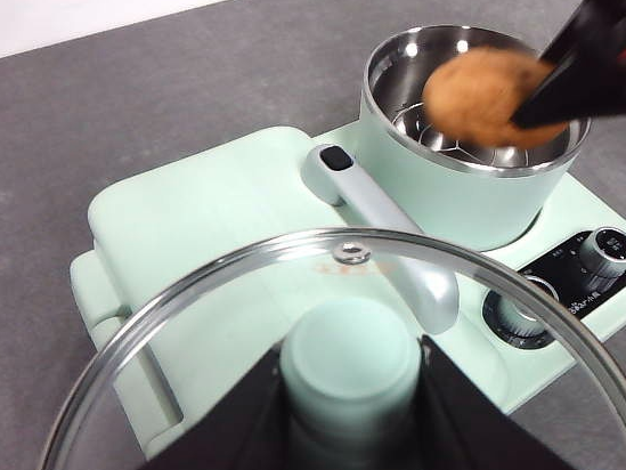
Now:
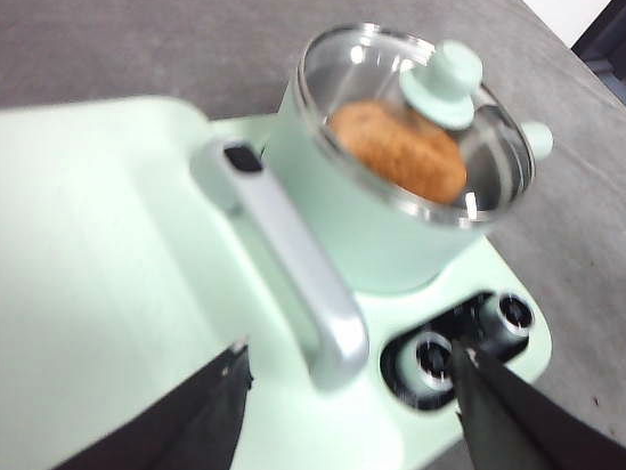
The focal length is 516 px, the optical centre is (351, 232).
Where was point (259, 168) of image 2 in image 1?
[350, 165]
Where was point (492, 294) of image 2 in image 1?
[588, 231]
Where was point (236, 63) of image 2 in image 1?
[330, 83]
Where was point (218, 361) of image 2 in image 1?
on the gripper
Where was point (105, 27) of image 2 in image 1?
[224, 83]
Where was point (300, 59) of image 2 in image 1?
[368, 70]
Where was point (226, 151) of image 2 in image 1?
[323, 157]
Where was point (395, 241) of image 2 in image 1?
[474, 200]
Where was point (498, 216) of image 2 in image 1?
[566, 159]
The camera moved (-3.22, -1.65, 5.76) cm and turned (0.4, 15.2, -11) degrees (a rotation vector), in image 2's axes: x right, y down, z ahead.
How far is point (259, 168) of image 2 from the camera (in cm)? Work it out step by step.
Same point in image 1: (350, 165)
Lens distortion: small
Corrected for the turn = (350, 165) rotated by (-0.4, -15.2, 11) degrees = (224, 154)
Parallax in x = 224 - 259 = -35 px
Pixels from centre = 224 - 351 = -127 px
Depth = (focal length × move right - pixels from centre × move ahead) / parallax = (516 × (-3.22) - (-127) × 5.76) / (-35) = (-1661.52 - (-731.52)) / (-35) = -930 / (-35) = 26.6 cm
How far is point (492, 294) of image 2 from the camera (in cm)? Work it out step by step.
Same point in image 1: (588, 231)
Lens distortion: small
Corrected for the turn = (588, 231) rotated by (-0.4, -15.2, 11) degrees = (434, 264)
Parallax in x = 434 - 492 = -58 px
Pixels from centre = 434 - 351 = 83 px
Depth = (focal length × move right - pixels from centre × move ahead) / parallax = (516 × (-3.22) - 83 × 5.76) / (-58) = (-1661.52 - 478.08) / (-58) = -2139.6 / (-58) = 36.9 cm
